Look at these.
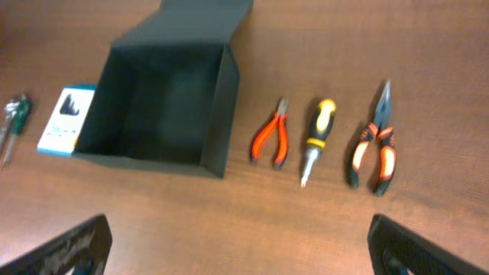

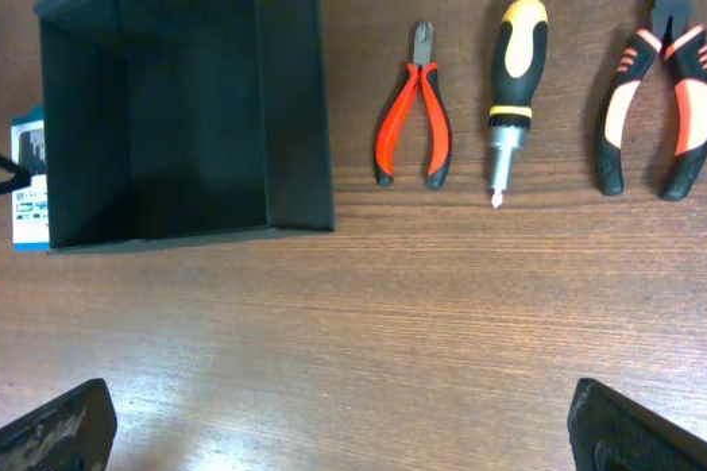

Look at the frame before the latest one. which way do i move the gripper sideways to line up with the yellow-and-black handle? Right.
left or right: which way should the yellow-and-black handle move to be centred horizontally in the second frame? Left.
